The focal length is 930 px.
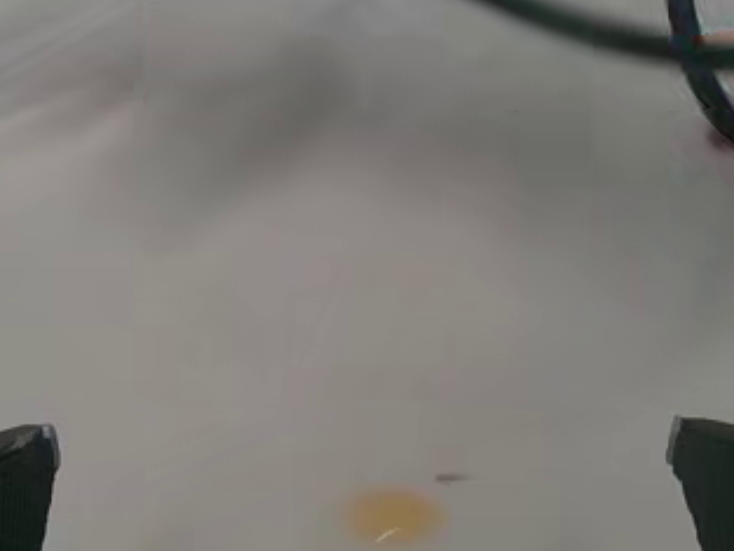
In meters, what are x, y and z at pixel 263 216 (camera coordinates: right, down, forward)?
(-0.032, -0.017, 0.292)

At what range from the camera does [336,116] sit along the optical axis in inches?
13.73

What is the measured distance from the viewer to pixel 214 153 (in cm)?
32.7

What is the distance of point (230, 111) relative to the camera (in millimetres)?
355

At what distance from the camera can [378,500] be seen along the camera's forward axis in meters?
0.196

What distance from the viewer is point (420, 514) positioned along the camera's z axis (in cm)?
19.2

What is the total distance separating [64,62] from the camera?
395 mm

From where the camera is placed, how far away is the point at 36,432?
95mm

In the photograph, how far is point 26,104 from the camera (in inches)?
14.27

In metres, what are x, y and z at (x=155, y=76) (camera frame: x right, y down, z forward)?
(-0.085, -0.080, 0.382)

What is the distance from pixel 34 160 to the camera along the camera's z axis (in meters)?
0.326
